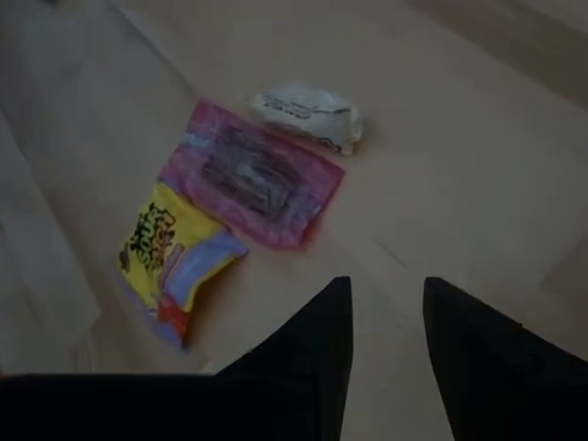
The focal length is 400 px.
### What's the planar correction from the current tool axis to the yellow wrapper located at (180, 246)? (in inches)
Left: 3.9in, then down: 1.1in

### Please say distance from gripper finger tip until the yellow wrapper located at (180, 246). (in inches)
5.5in

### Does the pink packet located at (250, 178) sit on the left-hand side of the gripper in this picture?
Yes

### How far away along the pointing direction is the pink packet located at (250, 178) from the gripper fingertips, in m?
0.116m

